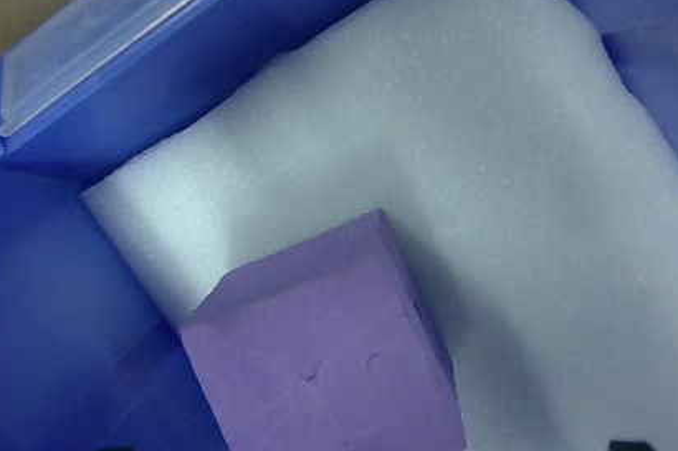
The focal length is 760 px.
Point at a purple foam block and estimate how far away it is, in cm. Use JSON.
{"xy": [324, 362], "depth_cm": 20.1}
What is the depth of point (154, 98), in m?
0.243
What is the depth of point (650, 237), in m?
0.245
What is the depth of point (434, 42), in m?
0.246
